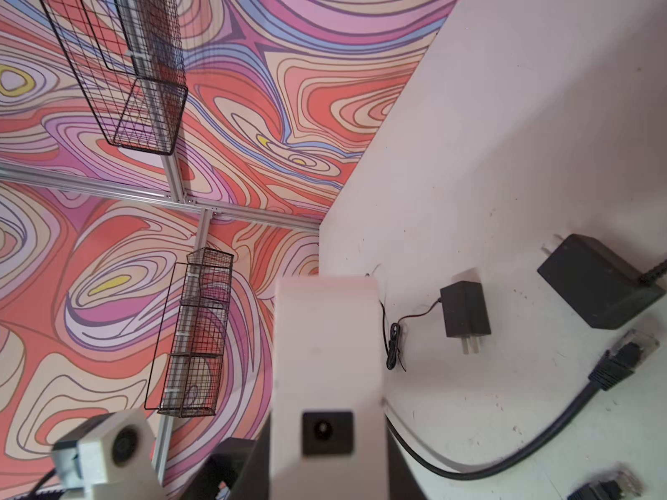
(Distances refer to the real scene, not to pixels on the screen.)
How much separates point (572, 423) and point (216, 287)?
0.783m

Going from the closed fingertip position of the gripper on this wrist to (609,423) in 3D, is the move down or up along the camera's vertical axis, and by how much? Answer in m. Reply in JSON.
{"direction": "down", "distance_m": 0.054}

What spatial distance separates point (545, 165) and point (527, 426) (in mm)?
204

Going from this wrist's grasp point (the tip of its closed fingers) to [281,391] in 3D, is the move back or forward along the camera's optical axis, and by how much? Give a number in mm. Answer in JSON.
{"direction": "back", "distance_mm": 29}

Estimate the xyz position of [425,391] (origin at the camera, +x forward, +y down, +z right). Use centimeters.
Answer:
(35.4, 16.6, 11.3)

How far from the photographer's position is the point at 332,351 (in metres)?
0.068

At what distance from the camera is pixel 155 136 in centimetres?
59.1

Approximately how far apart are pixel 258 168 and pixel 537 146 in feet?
2.144

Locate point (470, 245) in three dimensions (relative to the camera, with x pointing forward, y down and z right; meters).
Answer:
(0.315, -0.004, 0.150)

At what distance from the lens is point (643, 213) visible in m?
0.185

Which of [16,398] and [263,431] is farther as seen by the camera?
[16,398]

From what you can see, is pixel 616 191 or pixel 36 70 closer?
pixel 616 191

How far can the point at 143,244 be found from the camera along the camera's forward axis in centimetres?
79.6

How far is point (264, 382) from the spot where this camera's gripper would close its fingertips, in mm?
773

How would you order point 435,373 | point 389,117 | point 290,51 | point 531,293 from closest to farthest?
1. point 531,293
2. point 435,373
3. point 290,51
4. point 389,117

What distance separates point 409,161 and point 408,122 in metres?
0.071

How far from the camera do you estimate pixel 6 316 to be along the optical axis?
638mm

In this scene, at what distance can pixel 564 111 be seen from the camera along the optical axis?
239 millimetres

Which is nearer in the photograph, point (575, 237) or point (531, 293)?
point (575, 237)

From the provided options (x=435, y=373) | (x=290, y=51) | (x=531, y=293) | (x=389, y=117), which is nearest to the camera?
(x=531, y=293)

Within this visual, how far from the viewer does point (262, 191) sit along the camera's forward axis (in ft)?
2.806

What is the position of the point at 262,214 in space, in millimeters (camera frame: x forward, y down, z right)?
(940, -112, -245)

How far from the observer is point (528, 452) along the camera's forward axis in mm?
229

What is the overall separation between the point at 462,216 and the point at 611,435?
0.686ft

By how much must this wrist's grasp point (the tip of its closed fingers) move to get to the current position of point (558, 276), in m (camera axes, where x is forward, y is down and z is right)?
(0.109, -0.033, 0.162)

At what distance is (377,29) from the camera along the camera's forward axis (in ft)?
1.513

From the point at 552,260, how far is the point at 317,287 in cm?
21.1
